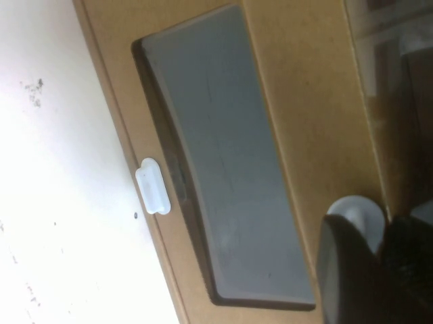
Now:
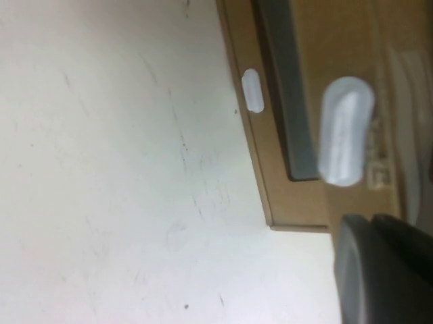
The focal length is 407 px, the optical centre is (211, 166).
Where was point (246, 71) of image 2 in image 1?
[143, 161]
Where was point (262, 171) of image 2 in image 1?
[178, 288]
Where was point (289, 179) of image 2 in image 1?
[212, 300]
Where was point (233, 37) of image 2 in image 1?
[123, 115]
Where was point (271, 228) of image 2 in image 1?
out of view
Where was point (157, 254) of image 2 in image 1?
out of view
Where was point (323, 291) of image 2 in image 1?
out of view
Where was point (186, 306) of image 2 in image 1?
out of view
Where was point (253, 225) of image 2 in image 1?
out of view
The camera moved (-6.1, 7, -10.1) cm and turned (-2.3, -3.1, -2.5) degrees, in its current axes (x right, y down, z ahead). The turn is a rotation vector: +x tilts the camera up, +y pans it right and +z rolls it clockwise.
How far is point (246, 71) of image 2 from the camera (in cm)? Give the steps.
Match in image 1: (143, 161)
Lens distortion: small
Corrected for the turn = (143, 161) rotated by (2.3, 3.1, 2.5) degrees = (166, 142)
Parallax in x = 166 - 246 = -80 px
Pixels from centre = 166 - 211 = -45 px
Depth = (focal length * move right - pixels from centre * move ahead) / parallax = (407 * (-6.1) - (-45) * (-10.1)) / (-80) = (-2482.7 - 454.5) / (-80) = -2937.2 / (-80) = 36.7 cm
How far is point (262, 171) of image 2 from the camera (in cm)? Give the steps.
Match in image 1: (178, 288)
Lens distortion: small
Corrected for the turn = (178, 288) rotated by (2.3, 3.1, 2.5) degrees = (195, 269)
Parallax in y = 269 - 171 = 98 px
Pixels from centre = 269 - 166 = 103 px
Depth = (focal length * move down - pixels from centre * move ahead) / parallax = (407 * 7 - 103 * (-10.1)) / 98 = (2849 - (-1040.3)) / 98 = 3889.3 / 98 = 39.7 cm
